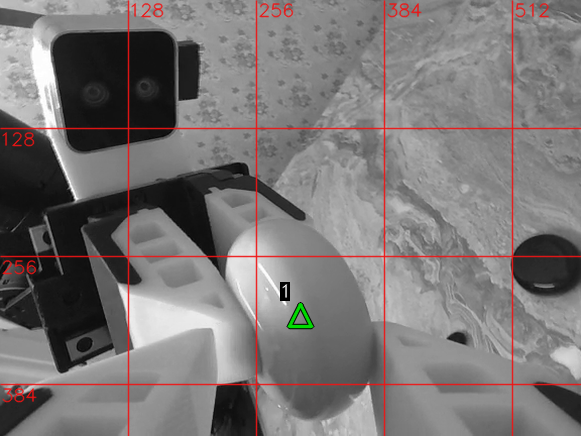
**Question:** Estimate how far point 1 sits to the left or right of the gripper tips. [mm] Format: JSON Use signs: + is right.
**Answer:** {"right_mm": 2}

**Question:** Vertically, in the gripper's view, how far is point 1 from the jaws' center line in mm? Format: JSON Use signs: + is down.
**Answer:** {"down_mm": -15}

